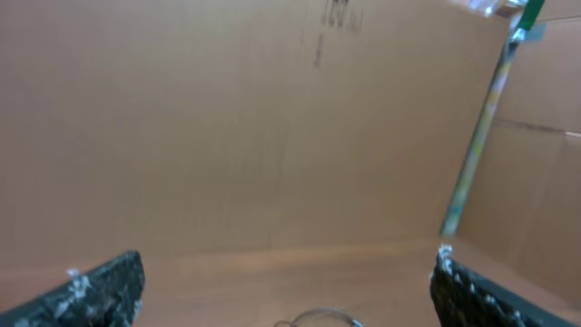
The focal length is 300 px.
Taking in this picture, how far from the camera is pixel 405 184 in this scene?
96.9 centimetres

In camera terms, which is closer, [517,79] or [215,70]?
[215,70]

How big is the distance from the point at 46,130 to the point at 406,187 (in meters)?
0.961

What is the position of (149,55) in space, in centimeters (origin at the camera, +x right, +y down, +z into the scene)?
(-29.1, -22.1, 60.0)

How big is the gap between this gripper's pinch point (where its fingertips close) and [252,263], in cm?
70.2

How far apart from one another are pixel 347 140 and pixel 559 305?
28.35 inches

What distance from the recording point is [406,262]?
879 millimetres

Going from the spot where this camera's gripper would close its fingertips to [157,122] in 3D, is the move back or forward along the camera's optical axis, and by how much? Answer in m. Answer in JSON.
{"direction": "forward", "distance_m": 0.547}

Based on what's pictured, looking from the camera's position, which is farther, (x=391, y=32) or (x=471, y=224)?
(x=471, y=224)

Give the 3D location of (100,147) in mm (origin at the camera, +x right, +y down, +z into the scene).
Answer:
(-402, -34, 616)

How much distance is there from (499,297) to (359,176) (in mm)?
838

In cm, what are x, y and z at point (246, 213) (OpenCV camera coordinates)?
(-11.9, 13.0, 78.4)

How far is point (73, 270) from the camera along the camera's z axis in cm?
62.5

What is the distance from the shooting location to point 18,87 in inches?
21.21

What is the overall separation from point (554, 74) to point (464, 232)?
1.900ft

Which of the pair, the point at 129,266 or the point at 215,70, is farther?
the point at 215,70

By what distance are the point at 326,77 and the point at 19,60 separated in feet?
2.053

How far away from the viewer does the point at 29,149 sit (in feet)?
1.875

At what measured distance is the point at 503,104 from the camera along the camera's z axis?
98.2 cm

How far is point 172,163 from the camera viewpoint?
0.680 meters

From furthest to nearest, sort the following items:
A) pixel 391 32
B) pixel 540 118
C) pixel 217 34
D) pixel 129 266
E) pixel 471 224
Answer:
pixel 471 224 → pixel 540 118 → pixel 391 32 → pixel 217 34 → pixel 129 266

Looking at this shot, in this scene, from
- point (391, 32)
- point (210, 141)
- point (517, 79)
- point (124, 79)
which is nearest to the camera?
point (124, 79)

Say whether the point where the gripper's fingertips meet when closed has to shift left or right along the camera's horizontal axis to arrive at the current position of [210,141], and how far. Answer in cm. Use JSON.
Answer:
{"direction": "left", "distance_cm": 19.0}

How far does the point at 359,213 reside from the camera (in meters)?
0.933

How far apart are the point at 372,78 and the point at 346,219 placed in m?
0.424

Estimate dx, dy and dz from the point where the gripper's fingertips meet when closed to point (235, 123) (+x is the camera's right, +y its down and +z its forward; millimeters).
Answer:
(-132, -131, 611)

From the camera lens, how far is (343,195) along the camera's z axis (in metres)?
0.888
